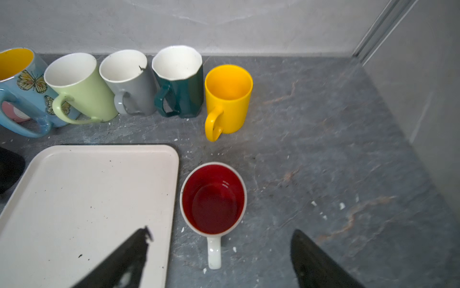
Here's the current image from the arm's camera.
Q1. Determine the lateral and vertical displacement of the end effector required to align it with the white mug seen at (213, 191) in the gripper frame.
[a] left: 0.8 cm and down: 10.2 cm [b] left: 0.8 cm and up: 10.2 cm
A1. a

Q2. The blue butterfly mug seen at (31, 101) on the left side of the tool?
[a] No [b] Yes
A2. b

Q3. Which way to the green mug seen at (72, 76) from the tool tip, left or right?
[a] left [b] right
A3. a

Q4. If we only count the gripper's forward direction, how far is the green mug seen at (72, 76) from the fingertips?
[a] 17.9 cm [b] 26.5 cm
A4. b

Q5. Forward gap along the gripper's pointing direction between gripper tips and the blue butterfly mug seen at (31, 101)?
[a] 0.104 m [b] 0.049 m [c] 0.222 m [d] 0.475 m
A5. c

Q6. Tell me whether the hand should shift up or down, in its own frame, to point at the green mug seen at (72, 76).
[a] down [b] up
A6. b

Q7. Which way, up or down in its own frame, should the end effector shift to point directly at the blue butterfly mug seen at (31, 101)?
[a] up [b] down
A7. a

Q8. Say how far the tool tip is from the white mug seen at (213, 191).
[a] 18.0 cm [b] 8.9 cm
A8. a

